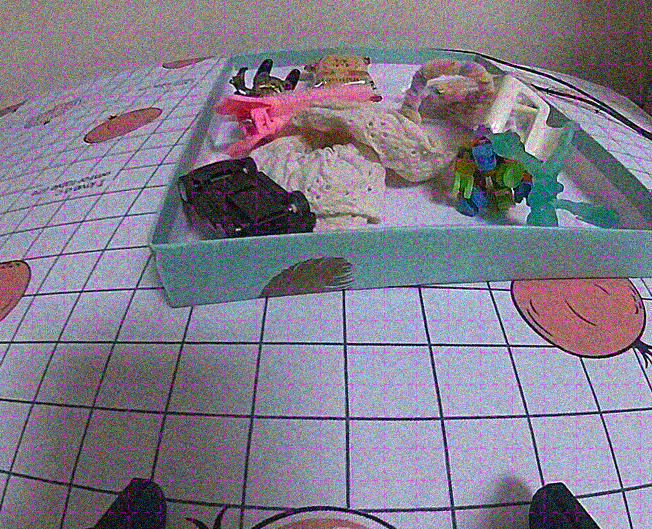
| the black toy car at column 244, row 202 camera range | 6.5 in |
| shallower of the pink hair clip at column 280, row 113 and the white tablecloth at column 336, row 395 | the white tablecloth |
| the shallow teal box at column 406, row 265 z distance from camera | 6.2 in |
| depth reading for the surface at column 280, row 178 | 7.3 in |
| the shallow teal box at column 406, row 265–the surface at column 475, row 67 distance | 5.8 in |
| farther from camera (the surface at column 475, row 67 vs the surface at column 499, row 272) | the surface at column 475, row 67 |
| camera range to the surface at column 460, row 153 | 8.1 in |
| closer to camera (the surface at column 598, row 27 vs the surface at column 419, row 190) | the surface at column 419, row 190 |
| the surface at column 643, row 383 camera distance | 5.1 in |
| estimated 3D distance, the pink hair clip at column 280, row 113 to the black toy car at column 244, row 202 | 3.5 in |
